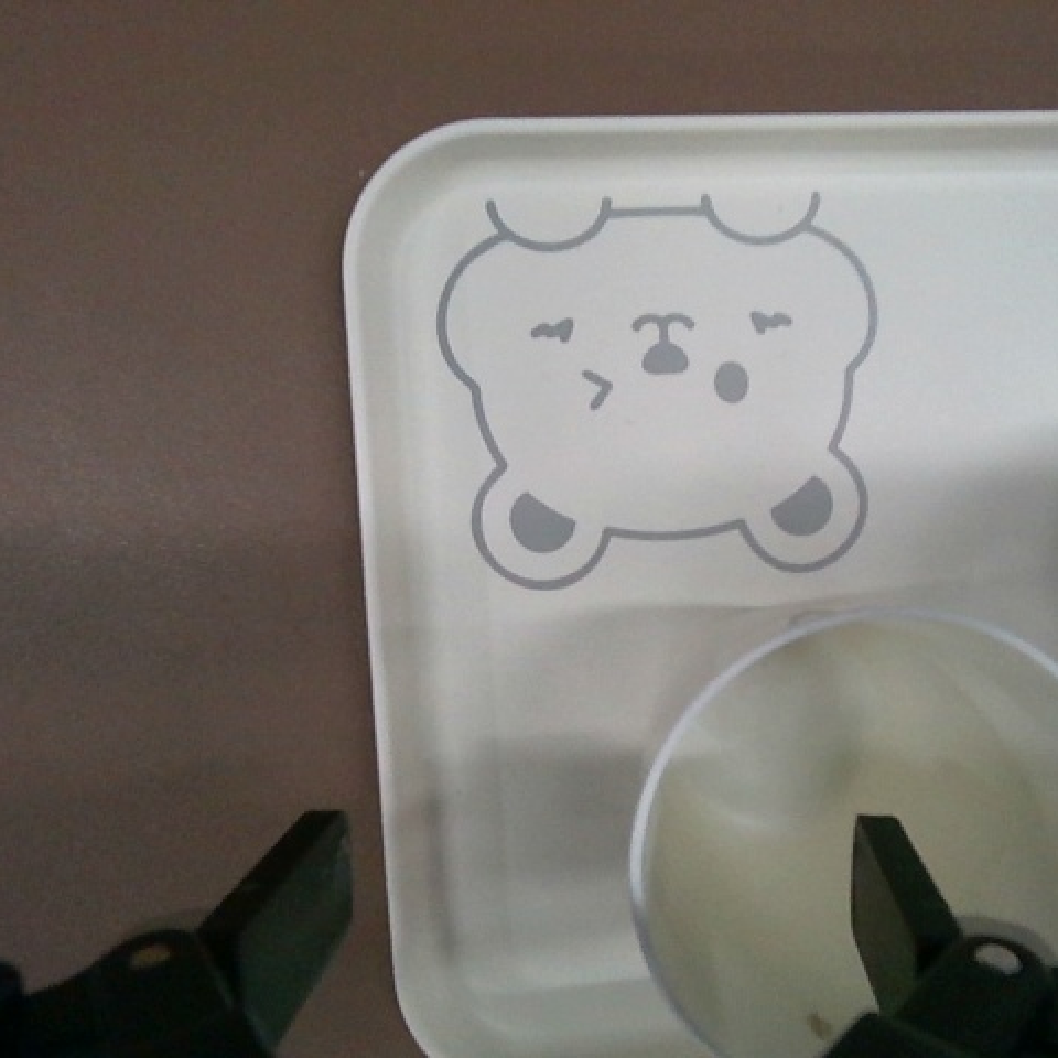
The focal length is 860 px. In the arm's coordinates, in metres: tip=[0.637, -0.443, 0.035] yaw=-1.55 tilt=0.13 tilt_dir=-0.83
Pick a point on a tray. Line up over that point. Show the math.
Tray: pixel (1001, 245)
Where the gripper would land: (596, 800)
Error right in the image ≈ 0.102 m
Error up in the image ≈ 0.132 m
Image right, in the arm's axes = (cos(yaw), sin(yaw)) = (cos(-1.55), sin(-1.55)) = (0.021, -1.000)
Image up, in the arm's axes = (-sin(yaw), cos(yaw)) = (1.000, 0.021)
Move = error right × image right + error up × image up = 0.102 × (0.021, -1.000) + 0.132 × (1.000, 0.021) = (0.134, -0.099) m
New position = tip + move = (0.637, -0.443) + (0.134, -0.099) = (0.771, -0.542) m
Length of the move = √(0.134² + (-0.099)²) = 0.167 m
Lined up already (within 0.02 m)? 0.167 ≥ 0.02, so no
